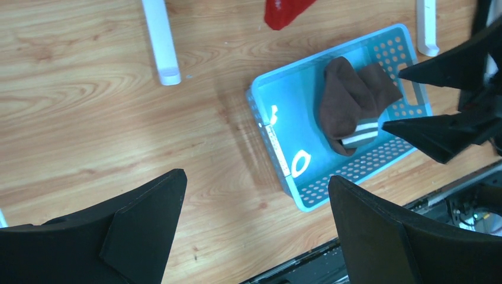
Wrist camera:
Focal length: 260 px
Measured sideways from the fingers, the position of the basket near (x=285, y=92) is five centimetres right.
